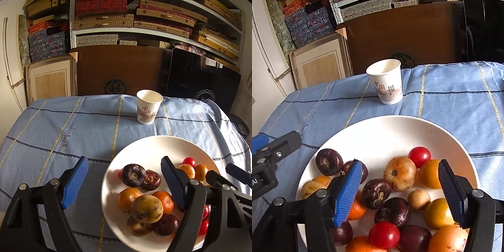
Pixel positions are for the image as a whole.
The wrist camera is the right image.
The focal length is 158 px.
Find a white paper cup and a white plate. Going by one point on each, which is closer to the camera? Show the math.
White paper cup: pixel (386, 81), depth ≈ 30.5 cm
White plate: pixel (389, 132), depth ≈ 26.5 cm
Compare the depths: 26.5 < 30.5
Answer: white plate
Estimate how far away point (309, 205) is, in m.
0.061
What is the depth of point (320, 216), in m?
0.055
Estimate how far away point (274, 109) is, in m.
1.085
